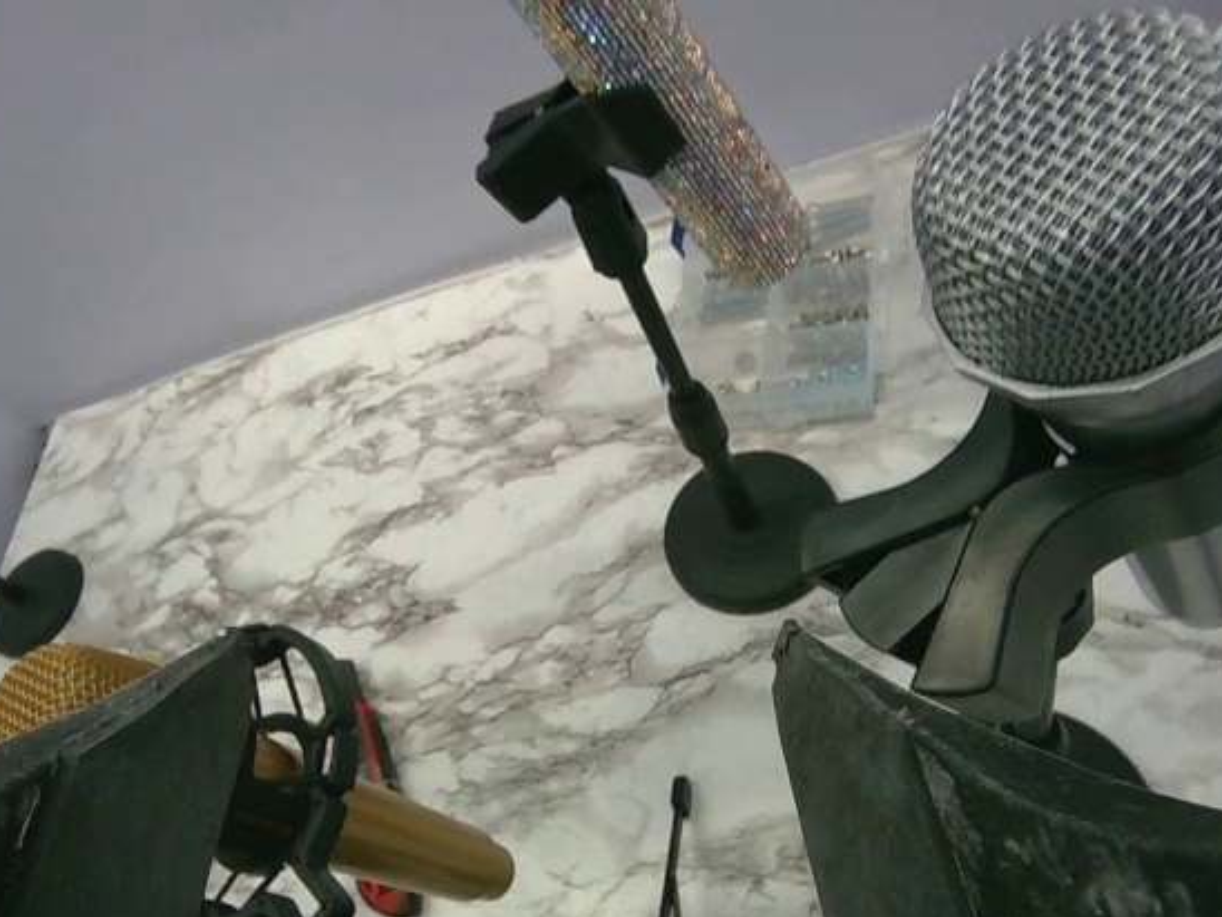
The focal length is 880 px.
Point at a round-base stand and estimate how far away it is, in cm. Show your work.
Position in the image: (730, 570)
Endpoints: (722, 612), (767, 453)
Size in pixels = √((767 - 722)² + (612 - 453)²) = 165 px
Real size ≈ 10.8 cm
Depth = focal length × real size / size in pixels = 880 × 10.8 / 165 = 57.6 cm
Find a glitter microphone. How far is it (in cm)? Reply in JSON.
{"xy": [725, 188], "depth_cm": 30.4}
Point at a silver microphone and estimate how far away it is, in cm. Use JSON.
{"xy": [1082, 190], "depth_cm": 10.7}
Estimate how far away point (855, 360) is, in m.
0.566
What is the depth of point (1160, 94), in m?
0.104
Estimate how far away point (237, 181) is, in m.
0.719
